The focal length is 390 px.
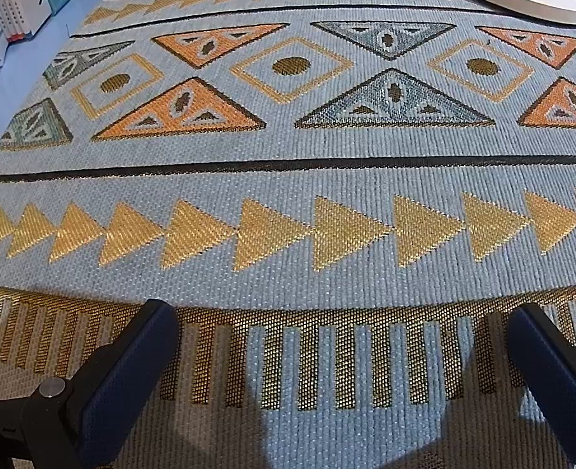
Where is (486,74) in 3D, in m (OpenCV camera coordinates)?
(0.096, -0.076, 0.159)

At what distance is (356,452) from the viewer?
94 mm

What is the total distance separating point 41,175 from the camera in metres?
0.156

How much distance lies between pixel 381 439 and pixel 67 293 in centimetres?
11.5

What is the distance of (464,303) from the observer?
10.9 cm

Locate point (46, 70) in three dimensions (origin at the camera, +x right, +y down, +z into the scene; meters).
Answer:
(-0.164, -0.100, 0.203)

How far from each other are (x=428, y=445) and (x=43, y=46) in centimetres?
32.1

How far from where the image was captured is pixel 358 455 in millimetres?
93

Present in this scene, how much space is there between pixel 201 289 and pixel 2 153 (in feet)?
0.496

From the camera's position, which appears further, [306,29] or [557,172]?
[306,29]

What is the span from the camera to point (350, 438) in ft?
0.315

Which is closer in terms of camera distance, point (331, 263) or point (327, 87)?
point (331, 263)

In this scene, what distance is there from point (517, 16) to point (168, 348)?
0.856 feet

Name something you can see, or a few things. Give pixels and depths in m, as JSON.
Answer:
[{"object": "patterned mat", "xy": [382, 188], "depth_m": 0.133}]

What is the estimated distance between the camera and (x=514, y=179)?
12.8 cm

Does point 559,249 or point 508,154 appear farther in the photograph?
point 508,154

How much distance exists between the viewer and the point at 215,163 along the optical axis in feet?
0.482

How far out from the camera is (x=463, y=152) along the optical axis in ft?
0.449
